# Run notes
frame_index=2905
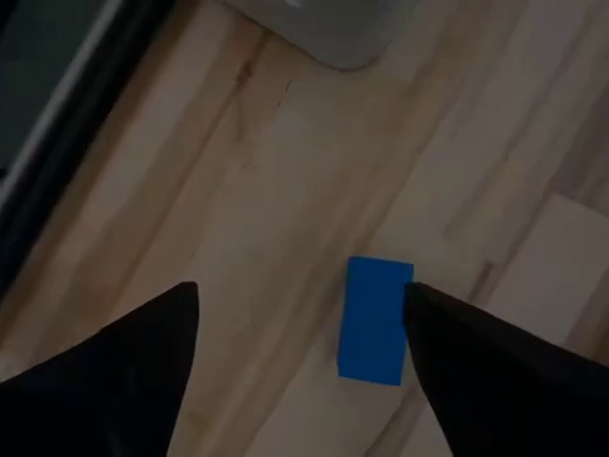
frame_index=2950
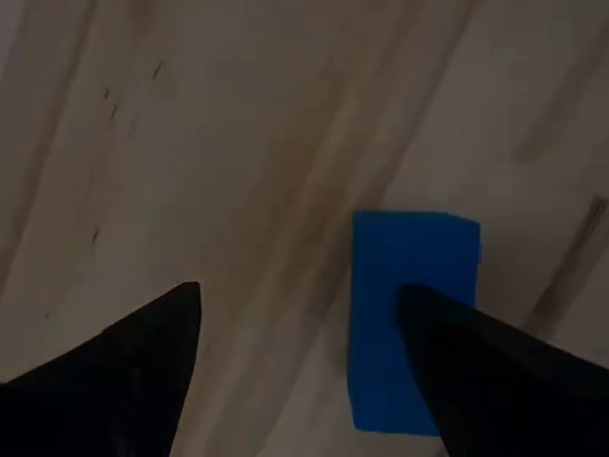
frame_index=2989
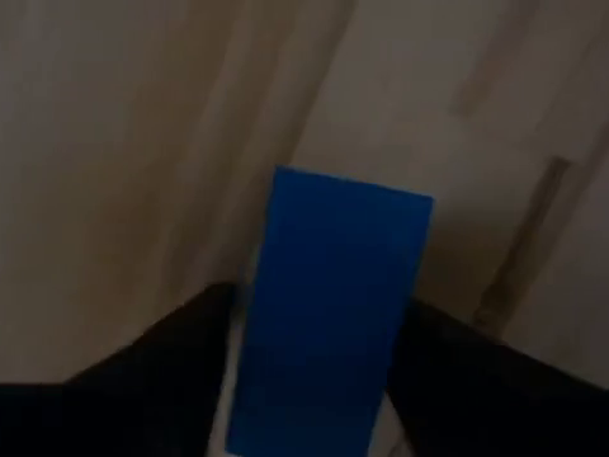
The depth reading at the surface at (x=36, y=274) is 9.8 cm.
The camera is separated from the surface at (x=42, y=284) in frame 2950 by 14.1 cm.
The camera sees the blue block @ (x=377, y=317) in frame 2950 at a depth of 11.2 cm.
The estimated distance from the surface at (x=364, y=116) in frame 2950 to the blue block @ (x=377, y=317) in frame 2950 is 6.3 cm.
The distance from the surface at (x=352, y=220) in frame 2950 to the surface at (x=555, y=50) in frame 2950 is 7.8 cm.
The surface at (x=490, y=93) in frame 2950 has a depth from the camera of 13.1 cm.
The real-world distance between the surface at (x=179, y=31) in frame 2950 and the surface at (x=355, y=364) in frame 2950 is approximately 11.6 cm.
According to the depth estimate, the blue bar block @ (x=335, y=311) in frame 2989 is 7.8 cm from the camera.
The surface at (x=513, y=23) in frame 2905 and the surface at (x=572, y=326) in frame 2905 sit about 17.2 cm from each other.
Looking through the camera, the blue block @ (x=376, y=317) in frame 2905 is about 20.7 cm away.
